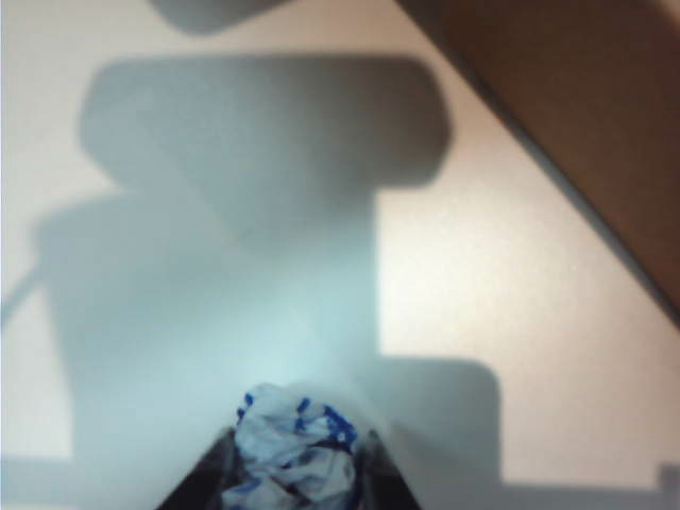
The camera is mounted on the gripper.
Query: What's the distance to point (130, 193) from the camera position?
Options: 117 mm | 75 mm
Result: 117 mm
Query: What's the distance between point (339, 256) and point (521, 181)?
Options: 20 mm | 44 mm
Result: 44 mm
Query: Find the depth of point (521, 181).
Options: 1059 mm | 230 mm | 493 mm | 107 mm
Result: 107 mm
Query: Point (120, 214) — depth?
Options: 187 mm | 74 mm | 118 mm
Result: 118 mm
Query: please estimate depth for point (542, 478)
Options: 113 mm | 59 mm
Result: 113 mm
Query: Roughly how far is point (571, 383) from point (542, 478) in the actual scene?
Options: 24 mm | 40 mm
Result: 24 mm
